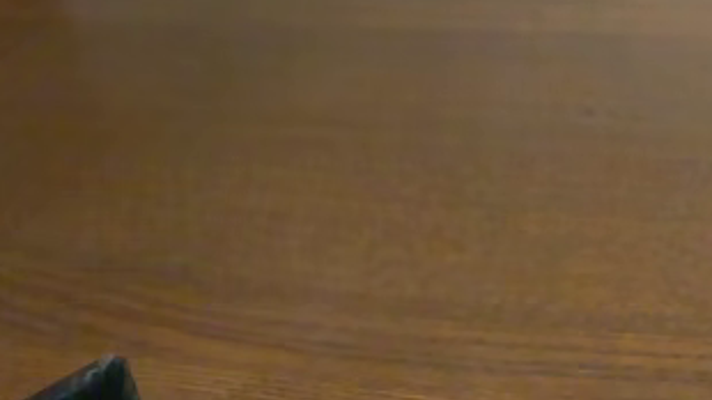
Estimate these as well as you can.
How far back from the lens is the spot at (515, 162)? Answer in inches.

15.0in

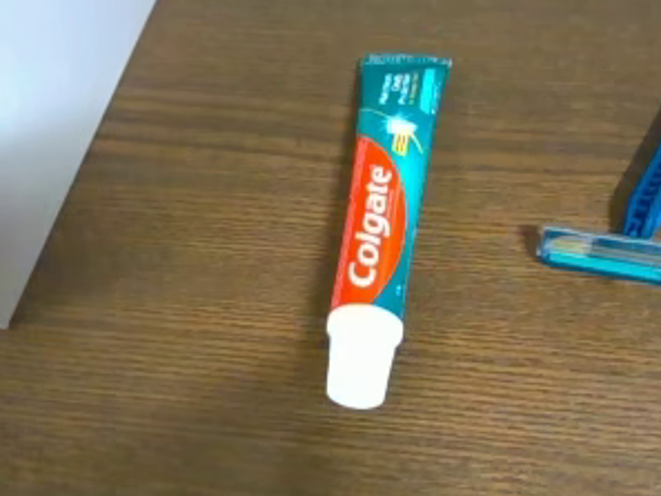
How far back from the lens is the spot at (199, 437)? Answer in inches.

7.9in

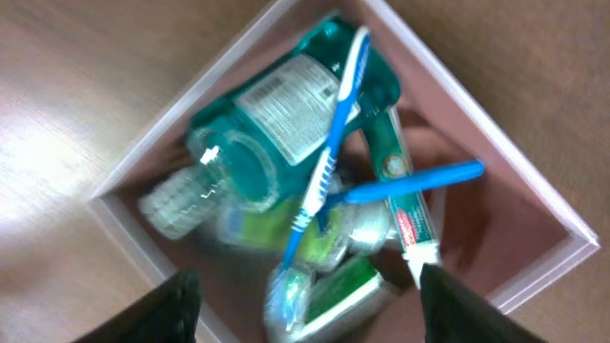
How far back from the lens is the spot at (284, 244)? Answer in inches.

8.3in

